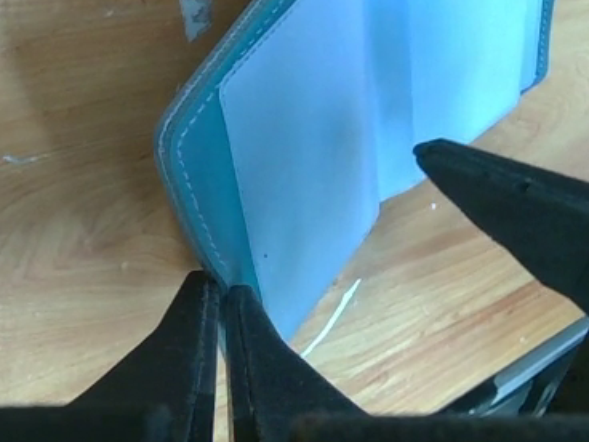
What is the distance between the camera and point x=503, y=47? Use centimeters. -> 21.3
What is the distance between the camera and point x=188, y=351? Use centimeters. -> 9.9
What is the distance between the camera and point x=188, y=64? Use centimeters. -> 14.9
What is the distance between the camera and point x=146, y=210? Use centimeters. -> 16.2
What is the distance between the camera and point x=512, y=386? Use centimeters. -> 45.1
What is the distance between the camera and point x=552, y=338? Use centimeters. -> 45.7
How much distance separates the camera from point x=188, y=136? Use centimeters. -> 11.5
